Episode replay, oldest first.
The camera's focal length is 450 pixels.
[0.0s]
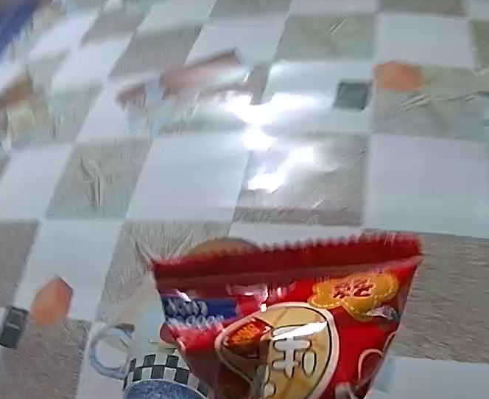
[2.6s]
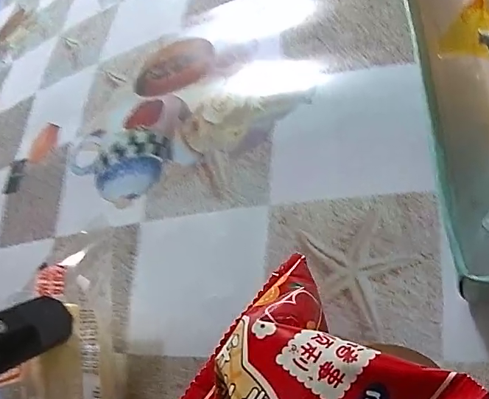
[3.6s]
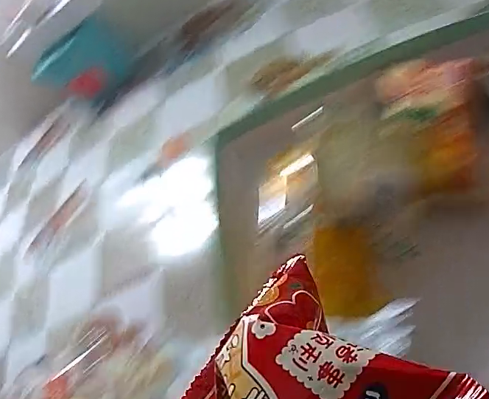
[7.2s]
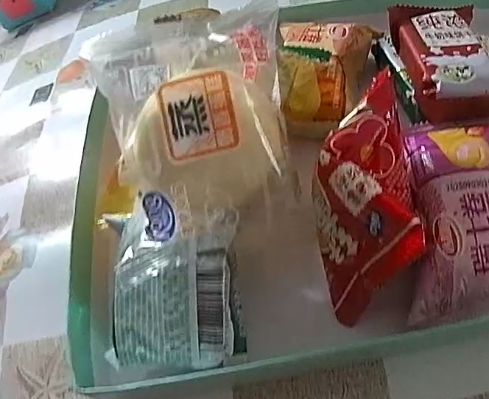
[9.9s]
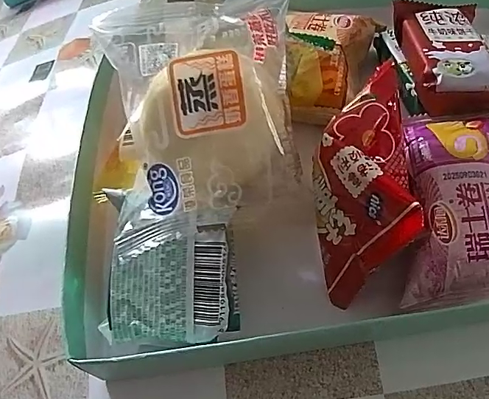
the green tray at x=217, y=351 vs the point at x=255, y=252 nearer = green tray at x=217, y=351
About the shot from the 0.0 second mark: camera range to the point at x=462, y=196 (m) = 0.21
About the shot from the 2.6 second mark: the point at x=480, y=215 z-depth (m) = 0.14
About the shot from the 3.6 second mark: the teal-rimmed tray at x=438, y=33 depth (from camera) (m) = 0.25
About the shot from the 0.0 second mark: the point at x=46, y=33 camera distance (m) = 0.43
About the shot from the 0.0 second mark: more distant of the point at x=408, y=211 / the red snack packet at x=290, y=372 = point at x=408, y=211
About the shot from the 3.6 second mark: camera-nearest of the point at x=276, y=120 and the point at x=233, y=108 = point at x=276, y=120
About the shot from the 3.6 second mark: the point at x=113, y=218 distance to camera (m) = 0.37
